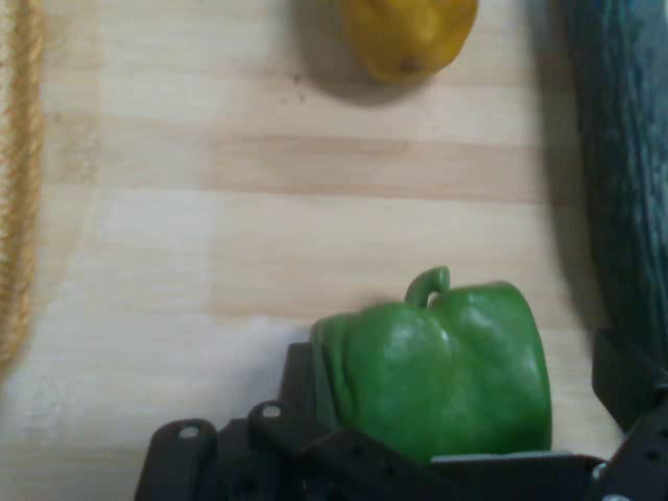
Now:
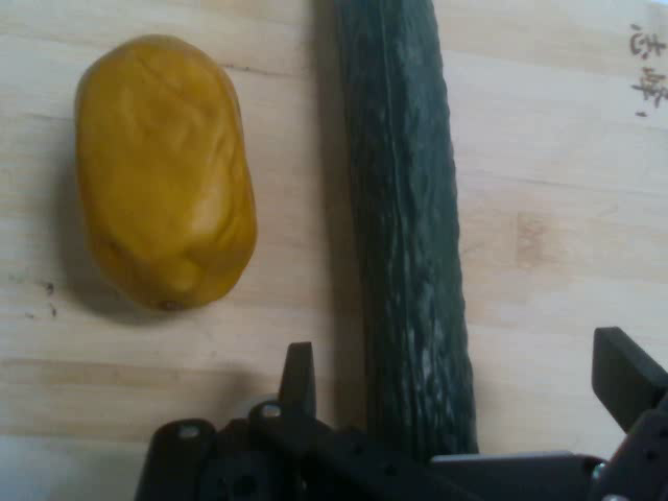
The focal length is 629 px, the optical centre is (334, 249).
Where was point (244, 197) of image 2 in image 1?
out of view
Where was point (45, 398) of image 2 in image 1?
[303, 164]
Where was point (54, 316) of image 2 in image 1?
[302, 101]
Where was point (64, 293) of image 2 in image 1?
[308, 82]
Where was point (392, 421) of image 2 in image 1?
[618, 153]
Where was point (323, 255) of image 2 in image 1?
[527, 40]
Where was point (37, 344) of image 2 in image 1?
[292, 123]
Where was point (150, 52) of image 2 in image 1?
out of view
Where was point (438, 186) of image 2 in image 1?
out of view
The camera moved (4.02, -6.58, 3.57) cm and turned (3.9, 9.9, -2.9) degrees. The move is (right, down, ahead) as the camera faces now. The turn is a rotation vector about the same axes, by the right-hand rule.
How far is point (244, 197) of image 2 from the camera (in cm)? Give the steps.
In image 1: out of view, so can't triangulate
Estimated depth ≈ 18.9 cm
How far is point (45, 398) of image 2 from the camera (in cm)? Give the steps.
In image 1: (303, 164)
Lens distortion: small
Without the rotation = (303, 164) rotated by (-3.9, -9.9, 2.9) degrees = (196, 202)
Shift in y = 202 − 398 = -196 px
Pixels from centre = 202 − 249 = -47 px
Depth = (focal length × move down − pixels from centre × move ahead) / shift = (629 × (-6.58) − (-47) × 3.57) / (-196) = (-4138.82 − (-167.79)) / (-196) = -3971.03 / (-196) = 20.3 cm
